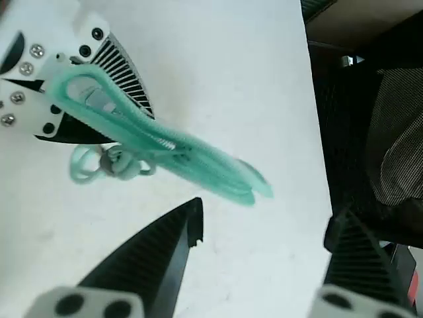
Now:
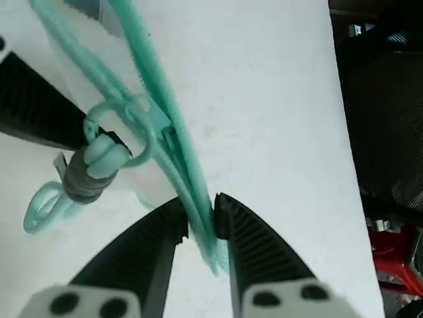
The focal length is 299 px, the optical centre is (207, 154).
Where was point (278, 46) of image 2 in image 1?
[257, 63]
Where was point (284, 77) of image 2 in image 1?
[261, 91]
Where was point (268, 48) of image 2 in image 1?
[247, 63]
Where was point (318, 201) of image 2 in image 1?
[287, 208]
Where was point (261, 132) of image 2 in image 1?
[237, 141]
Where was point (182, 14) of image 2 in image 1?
[169, 27]
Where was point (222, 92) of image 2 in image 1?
[203, 101]
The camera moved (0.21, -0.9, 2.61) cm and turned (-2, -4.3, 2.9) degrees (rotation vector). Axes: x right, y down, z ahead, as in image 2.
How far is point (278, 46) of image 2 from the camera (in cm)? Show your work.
Same point in image 1: (257, 63)
Lens distortion: small
Corrected for the turn = (257, 63) rotated by (2, 4.3, -2.9) degrees = (276, 47)
Shift in x = 276 − 278 = -2 px, too small to triangulate
Depth by eye ≈ 46.5 cm
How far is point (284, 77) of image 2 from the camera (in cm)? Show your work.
Same point in image 1: (261, 91)
Lens distortion: small
Corrected for the turn = (261, 91) rotated by (2, 4.3, -2.9) degrees = (281, 76)
Shift in x = 281 − 284 = -3 px, too small to triangulate
Depth by eye ≈ 46.5 cm
